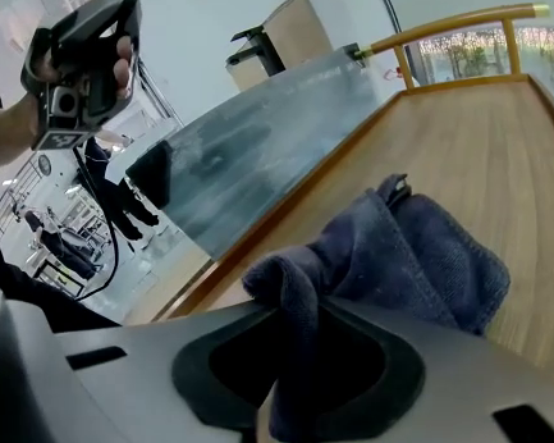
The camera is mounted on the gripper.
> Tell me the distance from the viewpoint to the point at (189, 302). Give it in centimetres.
19.3 centimetres.
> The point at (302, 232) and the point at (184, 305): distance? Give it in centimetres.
14.5 centimetres.
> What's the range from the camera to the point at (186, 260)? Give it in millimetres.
1412 millimetres.
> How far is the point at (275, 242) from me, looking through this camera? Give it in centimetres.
20.8 centimetres.
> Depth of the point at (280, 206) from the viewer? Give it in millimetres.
232 millimetres.
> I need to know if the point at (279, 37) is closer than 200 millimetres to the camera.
No.
